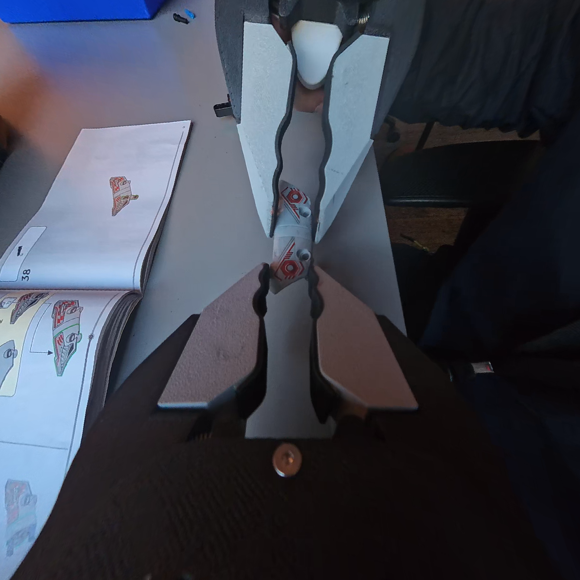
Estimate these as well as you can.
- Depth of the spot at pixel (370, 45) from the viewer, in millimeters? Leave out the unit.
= 115
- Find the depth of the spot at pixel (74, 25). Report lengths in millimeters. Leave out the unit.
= 369
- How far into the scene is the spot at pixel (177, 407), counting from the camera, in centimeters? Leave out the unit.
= 6.3
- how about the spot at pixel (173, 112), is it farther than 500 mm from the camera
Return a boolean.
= False
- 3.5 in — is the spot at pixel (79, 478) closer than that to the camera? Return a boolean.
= True
